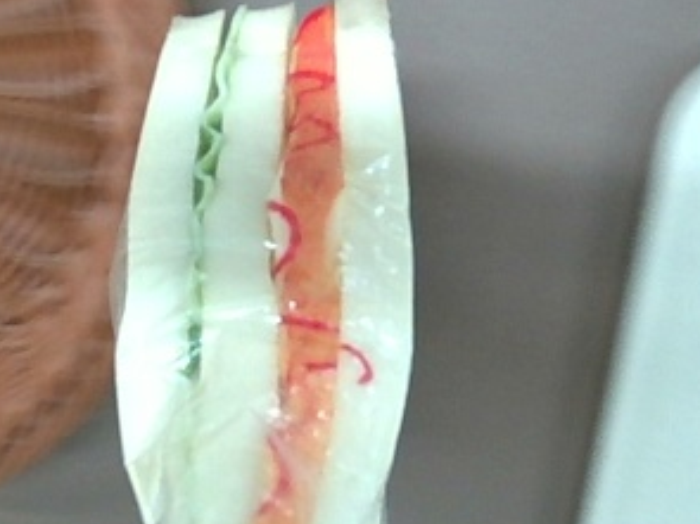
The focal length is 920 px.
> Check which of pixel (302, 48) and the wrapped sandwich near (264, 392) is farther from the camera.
pixel (302, 48)
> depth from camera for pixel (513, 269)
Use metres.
0.325
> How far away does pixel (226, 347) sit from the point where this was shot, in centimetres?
14.3
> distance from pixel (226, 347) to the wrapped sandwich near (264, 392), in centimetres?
1.0
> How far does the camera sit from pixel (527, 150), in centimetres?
31.3
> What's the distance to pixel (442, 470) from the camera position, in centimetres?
34.7
